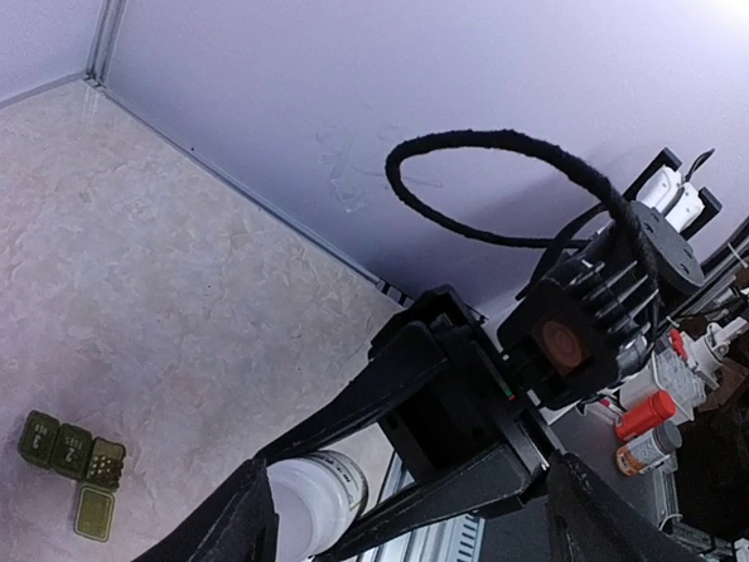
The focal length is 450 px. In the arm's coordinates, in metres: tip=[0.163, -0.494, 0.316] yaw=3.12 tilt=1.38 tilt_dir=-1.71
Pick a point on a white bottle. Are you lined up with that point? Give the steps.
White bottle: pixel (313, 497)
Spot straight below the gripper: (341, 521)
Gap right in the picture ≈ -0.012 m
Gap up in the picture ≈ 0.003 m
Picture right, in the arm's axes = (cos(yaw), sin(yaw)) = (cos(3.12), sin(3.12)) = (-1.000, 0.022)
Picture up, in the arm's axes = (-sin(yaw), cos(yaw)) = (-0.022, -1.000)
Move = gap right × picture right + gap up × picture up = -0.012 × (-1.000, 0.022) + 0.003 × (-0.022, -1.000) = (0.012, -0.003) m
Goal = tip + move = (0.163, -0.494) + (0.012, -0.003) = (0.175, -0.497) m
Length of the move = √(0.012² + (-0.003)²) = 0.012 m
Lined up (within 0.02 m)? 0.012 < 0.02, so yes
